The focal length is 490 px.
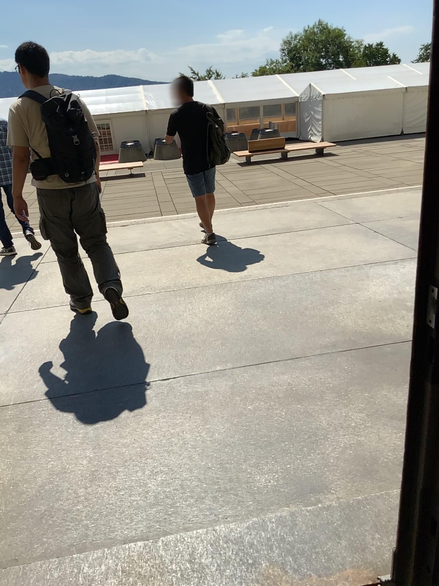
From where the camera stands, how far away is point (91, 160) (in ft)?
10.1

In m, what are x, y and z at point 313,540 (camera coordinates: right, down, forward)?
(0.31, 0.84, 1.60)

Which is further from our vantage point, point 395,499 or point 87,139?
point 87,139

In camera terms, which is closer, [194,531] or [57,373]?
[194,531]

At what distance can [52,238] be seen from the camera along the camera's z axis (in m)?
3.36

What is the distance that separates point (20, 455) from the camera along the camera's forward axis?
2152 millimetres

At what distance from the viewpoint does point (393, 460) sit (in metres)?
1.92

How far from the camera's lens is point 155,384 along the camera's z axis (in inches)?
103

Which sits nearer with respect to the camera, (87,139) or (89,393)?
(89,393)

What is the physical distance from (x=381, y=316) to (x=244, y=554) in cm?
197

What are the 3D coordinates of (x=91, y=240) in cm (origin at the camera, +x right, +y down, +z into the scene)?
(-88, -32, 338)

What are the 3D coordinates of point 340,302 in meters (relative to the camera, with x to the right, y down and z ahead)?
(0.87, 0.11, 3.44)

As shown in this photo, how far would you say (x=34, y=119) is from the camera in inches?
119

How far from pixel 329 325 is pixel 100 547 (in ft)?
6.36

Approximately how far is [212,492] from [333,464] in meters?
0.49

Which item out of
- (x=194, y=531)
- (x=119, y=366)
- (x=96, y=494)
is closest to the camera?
(x=194, y=531)

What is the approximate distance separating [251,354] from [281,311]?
66 centimetres

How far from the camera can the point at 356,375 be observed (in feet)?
8.26

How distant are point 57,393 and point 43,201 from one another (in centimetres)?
133

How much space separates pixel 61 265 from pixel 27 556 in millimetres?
2176

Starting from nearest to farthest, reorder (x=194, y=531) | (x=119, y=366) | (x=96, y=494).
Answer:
(x=194, y=531) < (x=96, y=494) < (x=119, y=366)

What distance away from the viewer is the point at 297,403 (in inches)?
92.6

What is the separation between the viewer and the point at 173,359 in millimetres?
2893
